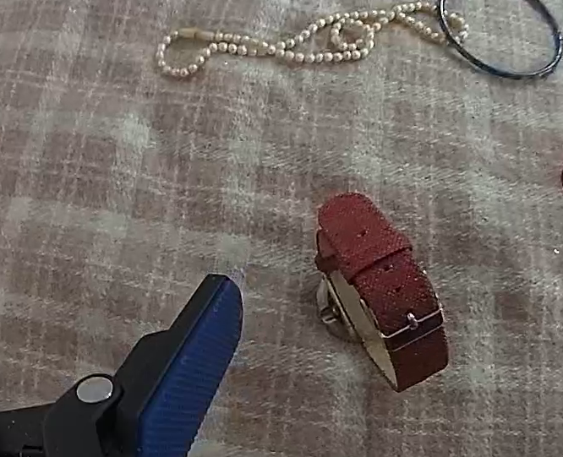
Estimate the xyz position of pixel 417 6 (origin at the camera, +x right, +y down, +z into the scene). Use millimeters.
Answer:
(62, -106, 226)

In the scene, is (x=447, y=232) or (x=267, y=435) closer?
(x=267, y=435)

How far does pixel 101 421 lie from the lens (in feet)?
0.26

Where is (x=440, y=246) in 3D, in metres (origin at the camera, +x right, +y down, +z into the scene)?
(0.060, 0.007, 0.193)

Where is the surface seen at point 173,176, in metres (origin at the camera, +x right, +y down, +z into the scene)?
(-0.043, -0.019, 0.201)

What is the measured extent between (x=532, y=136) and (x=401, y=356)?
5.01 inches

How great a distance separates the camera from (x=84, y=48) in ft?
0.71

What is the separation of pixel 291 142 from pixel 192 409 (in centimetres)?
13.2

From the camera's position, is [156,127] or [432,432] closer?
[432,432]

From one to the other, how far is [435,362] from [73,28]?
208mm

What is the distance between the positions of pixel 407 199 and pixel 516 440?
0.10 metres

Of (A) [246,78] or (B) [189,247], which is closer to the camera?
(B) [189,247]

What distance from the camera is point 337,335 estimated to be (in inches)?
7.24

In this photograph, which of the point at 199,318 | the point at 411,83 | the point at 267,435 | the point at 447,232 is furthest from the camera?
the point at 411,83

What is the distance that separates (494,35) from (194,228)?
0.547 feet

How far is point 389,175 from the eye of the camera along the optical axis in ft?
0.66

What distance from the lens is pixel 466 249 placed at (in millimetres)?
192

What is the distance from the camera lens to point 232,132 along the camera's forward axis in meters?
0.21

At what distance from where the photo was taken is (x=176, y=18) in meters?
0.22

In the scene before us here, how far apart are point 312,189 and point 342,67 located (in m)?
0.06

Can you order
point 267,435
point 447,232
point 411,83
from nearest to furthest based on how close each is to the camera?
point 267,435 < point 447,232 < point 411,83

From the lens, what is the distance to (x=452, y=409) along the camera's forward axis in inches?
6.91

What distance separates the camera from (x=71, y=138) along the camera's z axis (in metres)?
0.20
